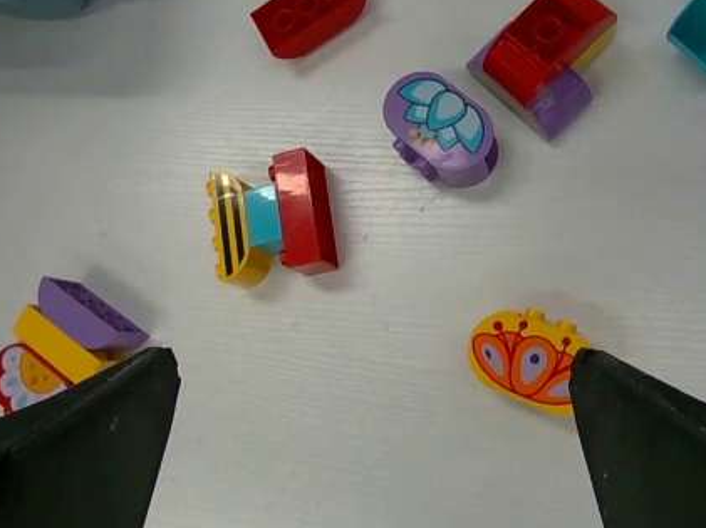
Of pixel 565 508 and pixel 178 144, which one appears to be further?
pixel 178 144

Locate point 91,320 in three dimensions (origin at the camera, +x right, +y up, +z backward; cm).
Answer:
(-14.7, -3.2, -37.5)

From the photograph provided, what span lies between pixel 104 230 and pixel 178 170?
0.062 meters

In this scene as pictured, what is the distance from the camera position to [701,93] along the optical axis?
0.328 m

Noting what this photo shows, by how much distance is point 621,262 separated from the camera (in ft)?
1.073

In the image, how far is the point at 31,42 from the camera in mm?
461

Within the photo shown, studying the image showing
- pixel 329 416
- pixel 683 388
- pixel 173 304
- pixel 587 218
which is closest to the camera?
pixel 683 388

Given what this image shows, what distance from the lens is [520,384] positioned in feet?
0.991

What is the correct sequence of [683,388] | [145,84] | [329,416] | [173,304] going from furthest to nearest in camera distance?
1. [145,84]
2. [173,304]
3. [329,416]
4. [683,388]

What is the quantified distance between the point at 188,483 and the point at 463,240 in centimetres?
20.7

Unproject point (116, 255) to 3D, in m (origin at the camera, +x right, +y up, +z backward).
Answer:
(-0.147, 0.005, -0.413)

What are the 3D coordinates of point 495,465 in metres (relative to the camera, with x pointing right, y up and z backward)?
(0.072, -0.101, -0.330)

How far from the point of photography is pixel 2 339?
42.9 cm

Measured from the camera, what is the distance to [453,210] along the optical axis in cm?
35.6

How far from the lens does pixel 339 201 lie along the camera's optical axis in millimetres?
376

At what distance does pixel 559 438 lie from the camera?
32.3 cm

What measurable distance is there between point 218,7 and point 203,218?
137 millimetres

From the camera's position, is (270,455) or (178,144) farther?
(178,144)

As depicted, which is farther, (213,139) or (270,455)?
(213,139)

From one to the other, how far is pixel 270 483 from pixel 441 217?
0.568 ft

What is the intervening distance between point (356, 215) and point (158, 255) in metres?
0.126

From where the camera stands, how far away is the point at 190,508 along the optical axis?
1.227ft

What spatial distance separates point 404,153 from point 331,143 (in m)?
0.055
